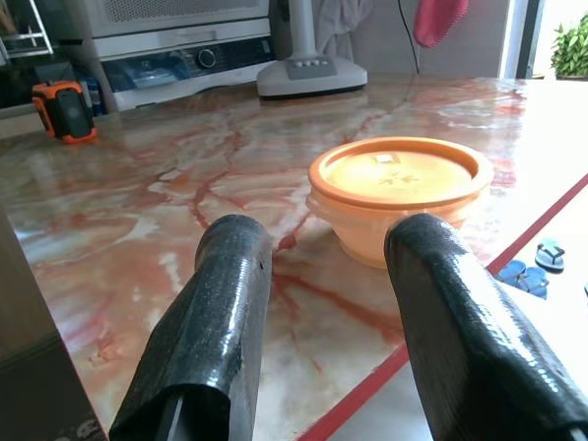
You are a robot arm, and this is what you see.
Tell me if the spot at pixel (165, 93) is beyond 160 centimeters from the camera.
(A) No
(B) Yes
(A)
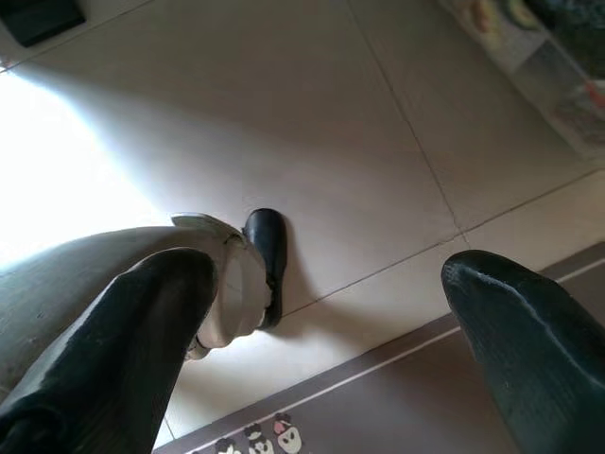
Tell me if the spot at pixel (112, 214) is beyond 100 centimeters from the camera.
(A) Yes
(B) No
(B)
